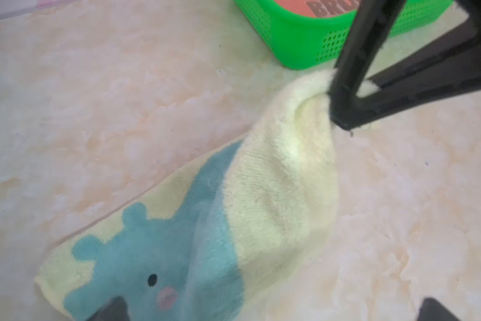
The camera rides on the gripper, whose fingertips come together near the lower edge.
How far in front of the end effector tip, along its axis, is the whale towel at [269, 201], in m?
About 0.048 meters.

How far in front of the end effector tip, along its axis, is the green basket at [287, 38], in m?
About 0.299 meters.

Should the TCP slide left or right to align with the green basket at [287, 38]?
Right.

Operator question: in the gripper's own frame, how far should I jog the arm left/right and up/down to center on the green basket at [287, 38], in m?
0.024 meters right; 0.033 meters up.

